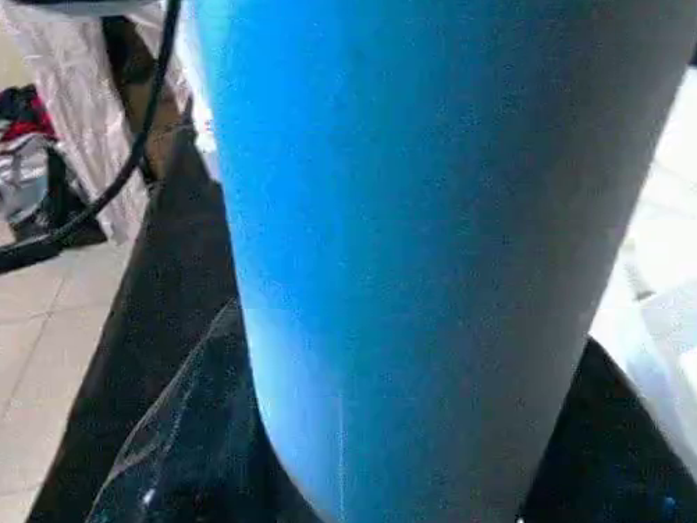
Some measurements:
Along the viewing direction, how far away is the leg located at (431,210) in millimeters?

approx. 46 mm

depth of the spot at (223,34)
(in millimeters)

approx. 45 mm

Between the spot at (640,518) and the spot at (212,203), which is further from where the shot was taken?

the spot at (212,203)

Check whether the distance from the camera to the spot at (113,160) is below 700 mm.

no

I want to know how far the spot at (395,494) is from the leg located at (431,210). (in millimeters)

approx. 37 mm

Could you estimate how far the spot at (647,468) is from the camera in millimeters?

approx. 62 mm

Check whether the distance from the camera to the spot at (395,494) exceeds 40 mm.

yes

